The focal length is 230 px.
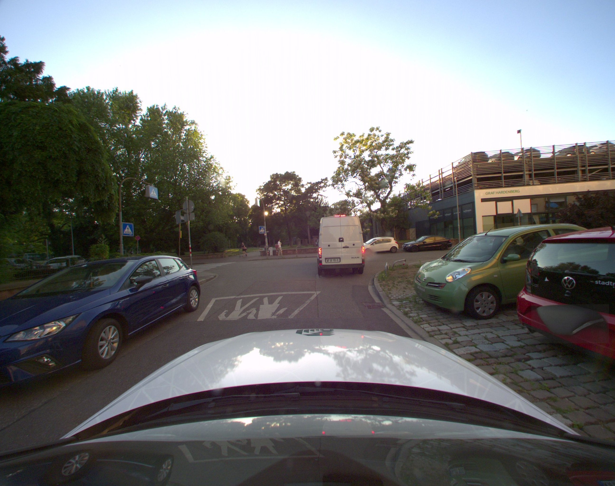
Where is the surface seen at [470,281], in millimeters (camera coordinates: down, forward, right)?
(710, 4114, 2831)

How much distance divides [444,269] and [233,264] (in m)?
17.2

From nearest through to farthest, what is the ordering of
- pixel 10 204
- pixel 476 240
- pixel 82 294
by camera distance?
pixel 82 294, pixel 476 240, pixel 10 204

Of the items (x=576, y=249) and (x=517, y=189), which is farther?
(x=517, y=189)

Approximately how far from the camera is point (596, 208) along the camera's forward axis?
8.54 meters

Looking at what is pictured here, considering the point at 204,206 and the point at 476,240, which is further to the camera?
the point at 204,206

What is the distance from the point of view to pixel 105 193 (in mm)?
7147

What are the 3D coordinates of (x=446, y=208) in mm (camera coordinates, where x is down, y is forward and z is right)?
(-4188, 29500, 17268)

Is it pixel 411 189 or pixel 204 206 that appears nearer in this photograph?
pixel 411 189

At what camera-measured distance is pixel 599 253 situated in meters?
2.25

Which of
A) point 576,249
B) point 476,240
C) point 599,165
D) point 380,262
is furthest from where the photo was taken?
point 599,165

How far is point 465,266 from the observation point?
4.37 metres

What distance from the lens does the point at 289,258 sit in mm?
22576

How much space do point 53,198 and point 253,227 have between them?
6087cm

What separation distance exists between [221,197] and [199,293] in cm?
2706

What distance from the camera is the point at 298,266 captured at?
48.1ft

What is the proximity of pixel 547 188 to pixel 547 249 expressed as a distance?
1204 inches

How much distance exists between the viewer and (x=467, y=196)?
84.2ft

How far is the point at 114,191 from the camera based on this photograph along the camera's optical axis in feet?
24.2

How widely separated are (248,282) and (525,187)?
2978cm

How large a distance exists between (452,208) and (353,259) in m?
25.1

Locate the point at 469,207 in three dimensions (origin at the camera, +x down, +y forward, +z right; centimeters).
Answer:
(-376, 2545, 1742)

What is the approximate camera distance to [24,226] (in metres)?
8.15
